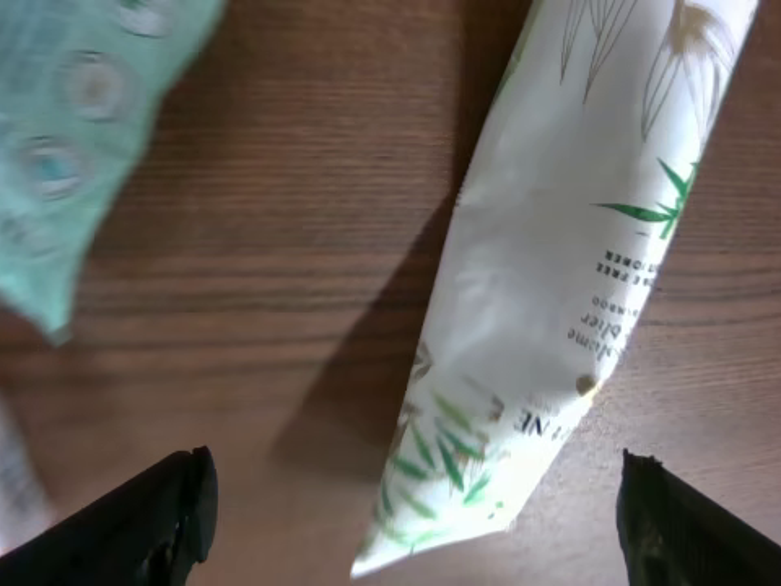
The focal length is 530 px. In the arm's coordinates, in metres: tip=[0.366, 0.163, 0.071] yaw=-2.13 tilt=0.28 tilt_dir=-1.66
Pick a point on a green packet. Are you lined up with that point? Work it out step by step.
Green packet: pixel (28, 80)
Spot straight below the gripper: (340, 329)
Gap right in the picture ≈ -0.063 m
Gap up in the picture ≈ 0.071 m
Picture right, in the arm's axes = (cos(yaw), sin(yaw)) = (cos(-2.13), sin(-2.13)) = (-0.531, -0.848)
Picture up, in the arm's axes = (-sin(yaw), cos(yaw)) = (0.848, -0.531)
Move = gap right × picture right + gap up × picture up = -0.063 × (-0.531, -0.848) + 0.071 × (0.848, -0.531) = (0.094, 0.016) m
Goal = tip + move = (0.366, 0.163) + (0.094, 0.016) = (0.460, 0.179) m
Length of the move = √(0.094² + 0.016²) = 0.095 m
Lined up (within 0.02 m)? 0.095 ≥ 0.02, so no
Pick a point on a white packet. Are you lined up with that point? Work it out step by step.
White packet: pixel (607, 103)
Spot straight below the gripper: (340, 329)
Gap right in the picture ≈ 0.060 m
Gap up in the picture ≈ 0.067 m
Picture right, in the arm's axes = (cos(yaw), sin(yaw)) = (cos(-2.13), sin(-2.13)) = (-0.531, -0.848)
Picture up, in the arm's axes = (-sin(yaw), cos(yaw)) = (0.848, -0.531)
Move = gap right × picture right + gap up × picture up = 0.060 × (-0.531, -0.848) + 0.067 × (0.848, -0.531) = (0.025, -0.086) m
Goal = tip + move = (0.366, 0.163) + (0.025, -0.086) = (0.391, 0.077) m
Length of the move = √(0.025² + (-0.086)²) = 0.090 m
Lined up (within 0.02 m)? 0.090 ≥ 0.02, so no
